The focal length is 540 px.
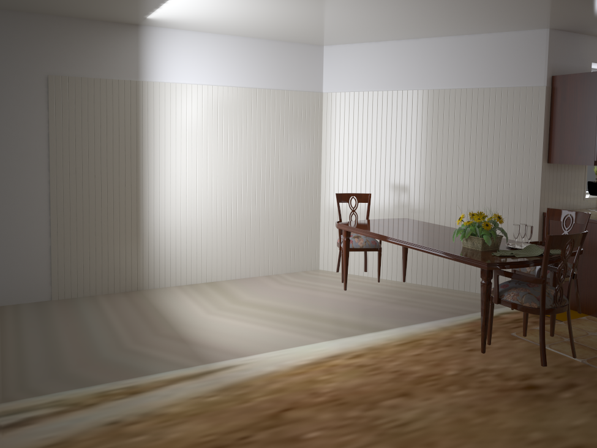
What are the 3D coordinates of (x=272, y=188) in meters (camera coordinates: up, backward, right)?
(0.37, -5.67, -0.27)

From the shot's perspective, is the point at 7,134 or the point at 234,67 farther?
the point at 234,67

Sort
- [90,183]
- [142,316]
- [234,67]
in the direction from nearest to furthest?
[142,316], [90,183], [234,67]

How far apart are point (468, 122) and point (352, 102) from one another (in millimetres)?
1214

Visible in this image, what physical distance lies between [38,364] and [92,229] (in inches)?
63.7

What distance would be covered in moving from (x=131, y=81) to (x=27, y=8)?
100 centimetres

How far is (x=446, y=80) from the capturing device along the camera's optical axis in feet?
16.9

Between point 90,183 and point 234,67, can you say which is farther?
point 234,67

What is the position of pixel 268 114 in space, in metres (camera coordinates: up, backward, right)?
(1.12, -5.52, -0.31)

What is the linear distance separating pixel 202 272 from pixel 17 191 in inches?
72.1

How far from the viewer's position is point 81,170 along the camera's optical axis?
15.5 ft

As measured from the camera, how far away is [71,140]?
4.65m

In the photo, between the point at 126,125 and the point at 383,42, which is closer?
the point at 126,125

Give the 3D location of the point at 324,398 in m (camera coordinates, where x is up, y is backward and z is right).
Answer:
(-0.97, -3.12, 0.15)

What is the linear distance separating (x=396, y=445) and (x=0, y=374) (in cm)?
179

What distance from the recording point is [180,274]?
17.5 feet

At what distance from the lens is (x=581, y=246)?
123 inches

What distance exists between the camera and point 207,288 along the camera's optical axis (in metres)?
5.26

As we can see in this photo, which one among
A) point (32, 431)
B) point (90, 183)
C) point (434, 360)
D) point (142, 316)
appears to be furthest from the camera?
point (90, 183)

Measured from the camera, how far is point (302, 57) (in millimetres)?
5613

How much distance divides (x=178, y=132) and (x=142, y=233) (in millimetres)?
1003

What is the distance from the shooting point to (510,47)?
4839 millimetres

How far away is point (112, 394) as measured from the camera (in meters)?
3.11
